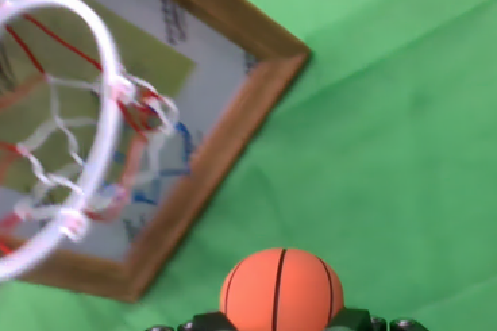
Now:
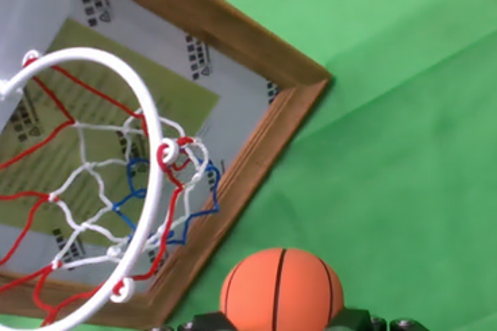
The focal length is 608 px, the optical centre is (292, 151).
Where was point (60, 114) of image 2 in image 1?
[34, 69]
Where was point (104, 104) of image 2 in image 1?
[79, 61]
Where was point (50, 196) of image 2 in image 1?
[20, 149]
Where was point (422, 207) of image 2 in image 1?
[394, 183]
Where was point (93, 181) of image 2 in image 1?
[66, 139]
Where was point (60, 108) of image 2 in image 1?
[34, 63]
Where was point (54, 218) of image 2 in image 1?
[27, 175]
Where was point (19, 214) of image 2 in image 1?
out of view
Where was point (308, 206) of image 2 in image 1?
[283, 180]
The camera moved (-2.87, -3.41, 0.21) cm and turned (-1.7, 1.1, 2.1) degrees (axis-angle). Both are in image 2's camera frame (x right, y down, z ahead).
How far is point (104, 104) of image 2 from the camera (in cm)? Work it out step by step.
In image 1: (79, 61)
Lens distortion: small
Corrected for the turn = (79, 61) rotated by (1.7, -1.1, -2.1) degrees = (61, 50)
Parallax in y = 50 - 104 = -54 px
Pixels from centre = 50 - 151 = -101 px
Depth = (focal length * move down - pixels from centre * move ahead) / parallax = (608 * (-3.41) - (-101) * 0.21) / (-54) = (-2073.28 - (-21.21)) / (-54) = -2052.07 / (-54) = 38.0 cm
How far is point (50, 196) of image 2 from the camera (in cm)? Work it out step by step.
In image 1: (20, 149)
Lens distortion: small
Corrected for the turn = (20, 149) rotated by (1.7, -1.1, -2.1) degrees = (6, 141)
Parallax in y = 141 - 196 = -55 px
Pixels from centre = 141 - 151 = -10 px
Depth = (focal length * move down - pixels from centre * move ahead) / parallax = (608 * (-3.41) - (-10) * 0.21) / (-55) = (-2073.28 - (-2.1)) / (-55) = -2071.18 / (-55) = 37.7 cm
